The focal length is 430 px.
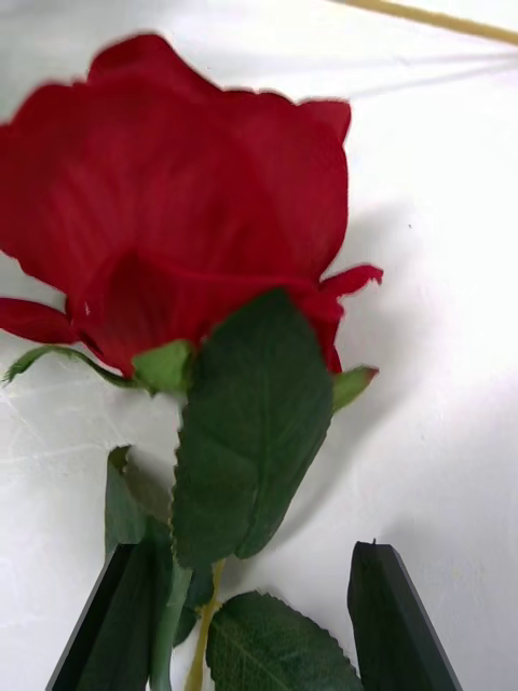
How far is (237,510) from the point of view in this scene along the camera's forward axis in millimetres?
72

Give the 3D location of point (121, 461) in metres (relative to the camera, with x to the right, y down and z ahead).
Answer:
(-0.040, 0.034, 0.125)

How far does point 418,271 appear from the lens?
0.138 metres

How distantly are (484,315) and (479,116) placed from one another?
0.073 meters

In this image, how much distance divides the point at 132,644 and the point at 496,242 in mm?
149

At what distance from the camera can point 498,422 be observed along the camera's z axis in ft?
0.428

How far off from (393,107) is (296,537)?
0.483 feet

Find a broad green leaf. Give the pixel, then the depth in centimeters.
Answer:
(255, 433), 6.7 centimeters

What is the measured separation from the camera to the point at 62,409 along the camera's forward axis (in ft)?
0.423

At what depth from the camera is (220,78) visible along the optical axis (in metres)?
0.149

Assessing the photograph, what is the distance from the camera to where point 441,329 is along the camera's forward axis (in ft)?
0.443

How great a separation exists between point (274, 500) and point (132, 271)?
0.157 feet

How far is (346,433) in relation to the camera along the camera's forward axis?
0.424ft

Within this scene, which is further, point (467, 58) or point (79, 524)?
point (467, 58)

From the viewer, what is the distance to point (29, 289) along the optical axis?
0.134 meters

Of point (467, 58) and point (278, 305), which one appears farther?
point (467, 58)

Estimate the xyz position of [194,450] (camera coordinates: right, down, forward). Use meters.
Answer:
(-0.010, 0.016, 0.066)

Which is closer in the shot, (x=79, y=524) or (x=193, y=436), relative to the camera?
(x=193, y=436)
